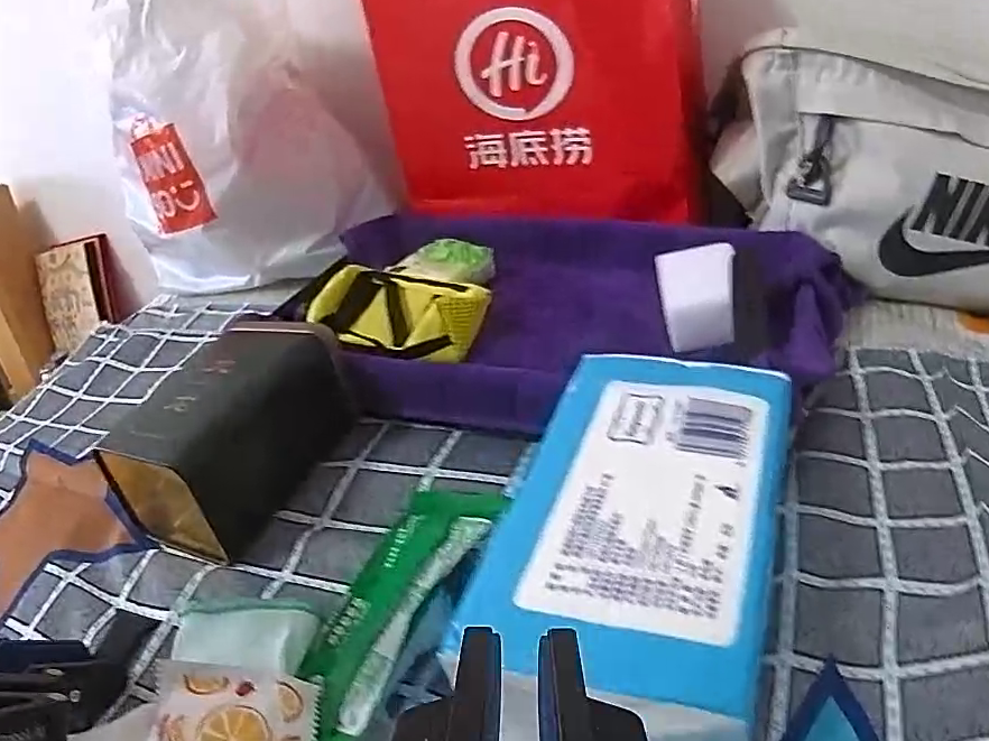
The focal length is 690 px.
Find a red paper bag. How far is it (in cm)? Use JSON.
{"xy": [538, 56], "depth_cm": 41.2}
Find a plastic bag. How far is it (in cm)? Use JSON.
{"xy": [246, 183], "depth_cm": 46.3}
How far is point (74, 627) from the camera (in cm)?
28.3
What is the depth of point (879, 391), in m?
0.337
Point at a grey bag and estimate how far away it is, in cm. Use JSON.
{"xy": [950, 187], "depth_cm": 35.2}
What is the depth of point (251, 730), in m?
0.210
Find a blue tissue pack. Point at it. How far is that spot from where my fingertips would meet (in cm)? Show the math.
Where the fingertips would meet: at (525, 663), depth ~ 12.9 cm
Blue tissue pack: at (638, 531), depth ~ 21.2 cm
Forward = object depth - fingertip depth = 21.2 - 12.9 = 8.3 cm
Right of the fingertips ~ 3.6 cm
Down from the fingertips ~ -1.8 cm
Straight-line distance = sqrt(forward**2 + right**2 + down**2) = sqrt(8.3**2 + 3.6**2 + (-1.8)**2) = 9.2 cm
